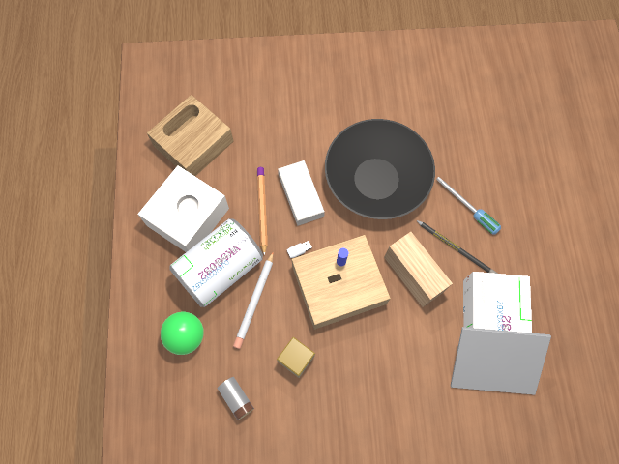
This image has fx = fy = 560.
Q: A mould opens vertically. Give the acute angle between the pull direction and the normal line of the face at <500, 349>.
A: 41°
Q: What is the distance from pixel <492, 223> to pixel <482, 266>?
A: 65 mm
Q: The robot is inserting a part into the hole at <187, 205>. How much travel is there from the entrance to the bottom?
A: 12 mm
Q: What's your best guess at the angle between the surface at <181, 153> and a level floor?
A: 0°
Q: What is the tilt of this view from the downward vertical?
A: 19°
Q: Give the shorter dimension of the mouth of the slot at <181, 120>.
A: 25 mm
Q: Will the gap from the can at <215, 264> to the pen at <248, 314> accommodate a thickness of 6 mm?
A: yes
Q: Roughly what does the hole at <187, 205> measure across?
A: 31 mm
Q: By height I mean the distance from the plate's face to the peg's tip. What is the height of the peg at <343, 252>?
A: 41 mm
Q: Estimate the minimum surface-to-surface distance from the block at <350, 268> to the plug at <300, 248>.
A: 10 mm
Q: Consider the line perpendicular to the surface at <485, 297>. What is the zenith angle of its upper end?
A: 0°
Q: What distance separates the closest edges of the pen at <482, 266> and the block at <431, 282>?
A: 36 mm
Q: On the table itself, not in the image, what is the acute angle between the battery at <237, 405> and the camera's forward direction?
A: 37°
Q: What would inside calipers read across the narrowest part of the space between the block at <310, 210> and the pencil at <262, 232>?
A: 21 mm
